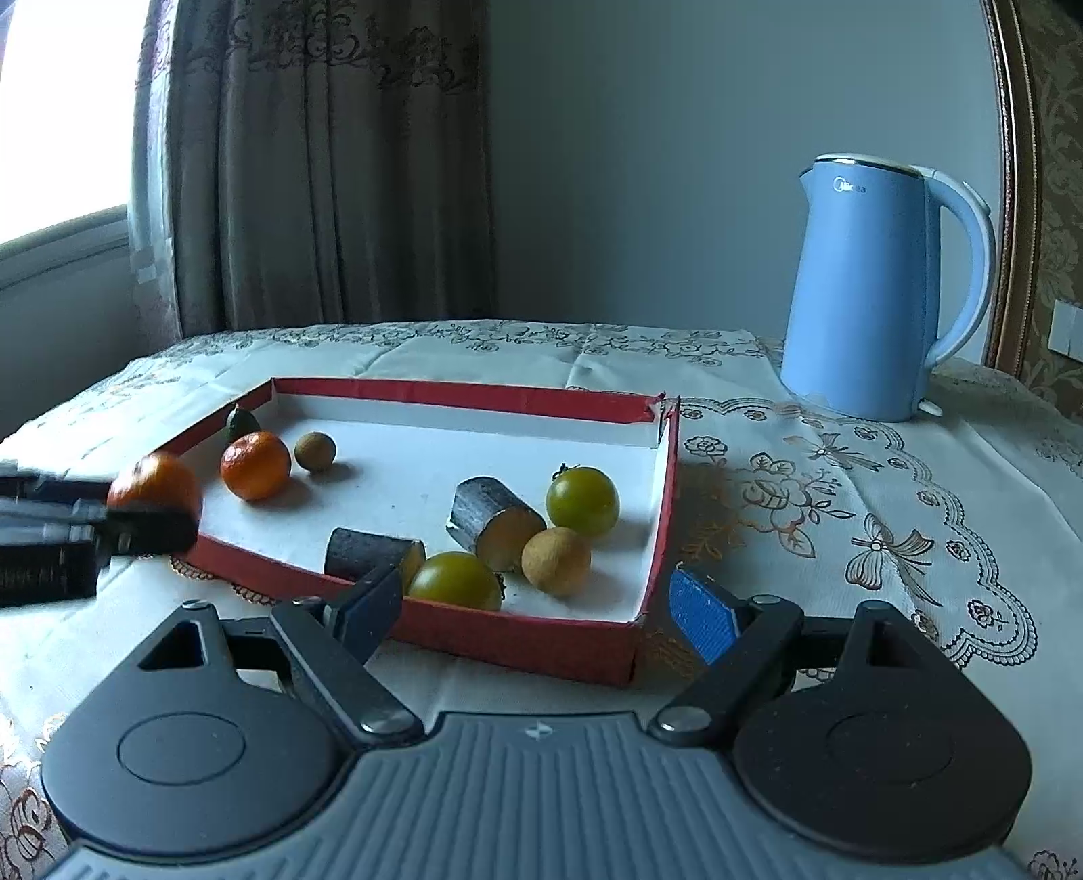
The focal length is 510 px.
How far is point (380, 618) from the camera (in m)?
0.11
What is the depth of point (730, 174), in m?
0.95
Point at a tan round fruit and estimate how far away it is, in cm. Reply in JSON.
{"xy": [558, 554], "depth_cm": 20.5}
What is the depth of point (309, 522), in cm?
26.2
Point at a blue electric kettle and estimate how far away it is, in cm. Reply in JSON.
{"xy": [863, 346], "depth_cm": 36.3}
